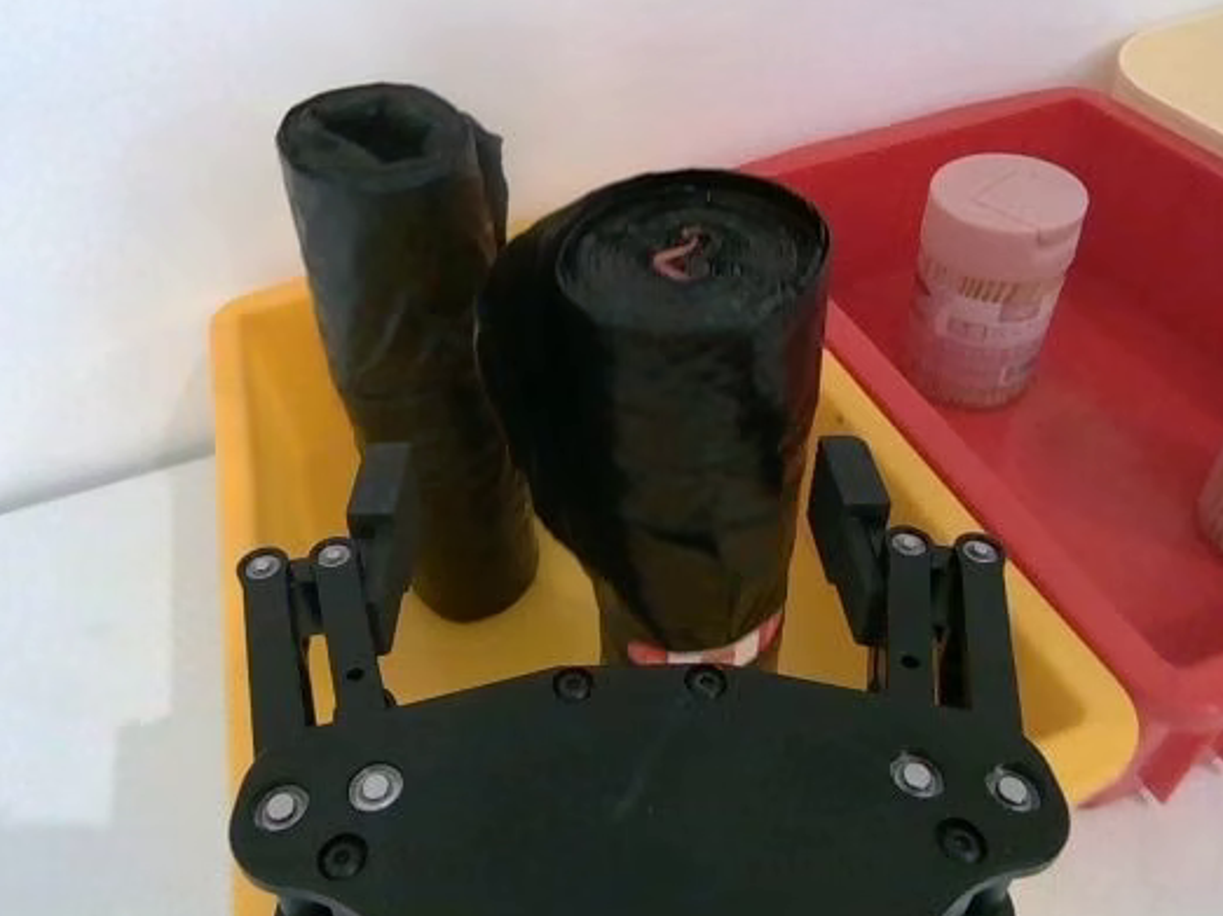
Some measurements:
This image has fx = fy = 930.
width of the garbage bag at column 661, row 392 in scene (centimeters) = 5.7
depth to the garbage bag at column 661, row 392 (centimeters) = 14.5
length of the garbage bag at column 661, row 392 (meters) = 0.086
